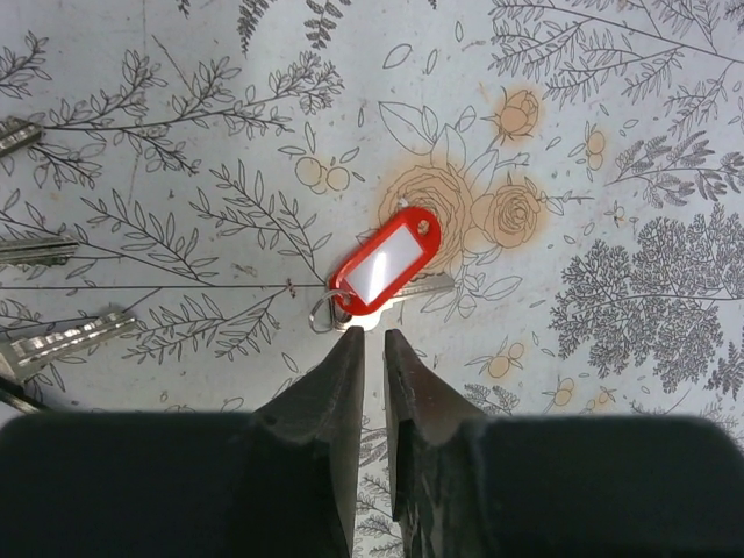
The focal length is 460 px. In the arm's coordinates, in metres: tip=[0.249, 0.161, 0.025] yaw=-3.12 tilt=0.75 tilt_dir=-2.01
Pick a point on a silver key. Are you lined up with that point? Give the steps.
Silver key: at (24, 357)
Where the gripper would land if it went straight down: (354, 325)
Offset right in the image ≈ -0.100 m
Offset up in the image ≈ 0.003 m
Image right, in the arm's axes = (cos(yaw), sin(yaw)) = (cos(-3.12), sin(-3.12)) = (-1.000, -0.022)
Image up, in the arm's axes = (-sin(yaw), cos(yaw)) = (0.022, -1.000)
Move = offset right × image right + offset up × image up = -0.100 × (-1.000, -0.022) + 0.003 × (0.022, -1.000) = (0.100, -0.001) m
New position = tip + move = (0.249, 0.161) + (0.100, -0.001) = (0.349, 0.160) m
Length of the move = √(0.100² + (-0.001)²) = 0.100 m
Lined up (within 0.02 m)? 0.100 ≥ 0.02, so no
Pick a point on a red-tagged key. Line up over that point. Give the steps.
Red-tagged key: at (388, 260)
Where the gripper would land if it went straight down: (354, 325)
Offset right in the image ≈ 0.013 m
Offset up in the image ≈ 0.024 m
Image right, in the arm's axes = (cos(yaw), sin(yaw)) = (cos(-3.12), sin(-3.12)) = (-1.000, -0.022)
Image up, in the arm's axes = (-sin(yaw), cos(yaw)) = (0.022, -1.000)
Move = offset right × image right + offset up × image up = 0.013 × (-1.000, -0.022) + 0.024 × (0.022, -1.000) = (-0.012, -0.024) m
New position = tip + move = (0.249, 0.161) + (-0.012, -0.024) = (0.237, 0.137) m
Length of the move = √((-0.012)² + (-0.024)²) = 0.027 m
Lined up to begin with (within 0.02 m)? 0.027 ≥ 0.02, so no
